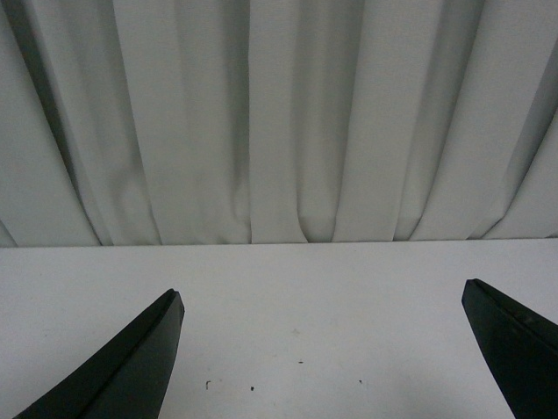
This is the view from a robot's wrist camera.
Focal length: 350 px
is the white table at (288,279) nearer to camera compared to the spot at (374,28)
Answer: no
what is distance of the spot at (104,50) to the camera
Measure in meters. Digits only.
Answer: 0.389
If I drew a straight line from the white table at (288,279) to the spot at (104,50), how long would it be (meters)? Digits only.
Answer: 0.359
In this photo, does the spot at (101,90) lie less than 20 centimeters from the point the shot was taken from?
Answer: no
